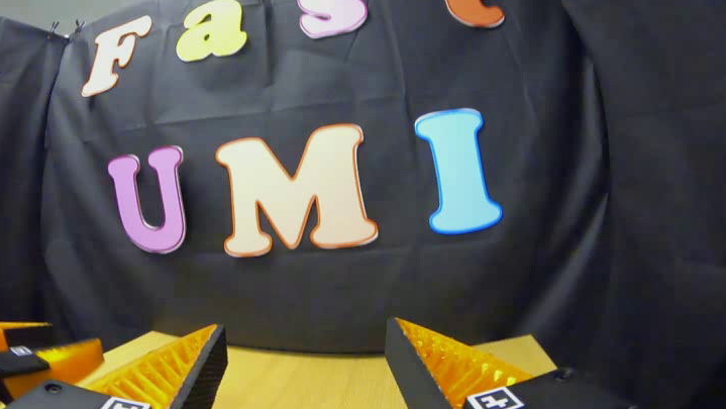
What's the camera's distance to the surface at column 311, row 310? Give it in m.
Its depth is about 0.730 metres.
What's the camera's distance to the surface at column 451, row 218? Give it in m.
Its depth is about 0.706 metres.
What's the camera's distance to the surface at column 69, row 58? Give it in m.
Its depth is about 0.734 metres.
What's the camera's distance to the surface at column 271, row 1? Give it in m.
Its depth is about 0.742 metres.
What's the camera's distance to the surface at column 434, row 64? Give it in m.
Its depth is about 0.713 metres.
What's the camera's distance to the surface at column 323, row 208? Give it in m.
Its depth is about 0.721 metres.
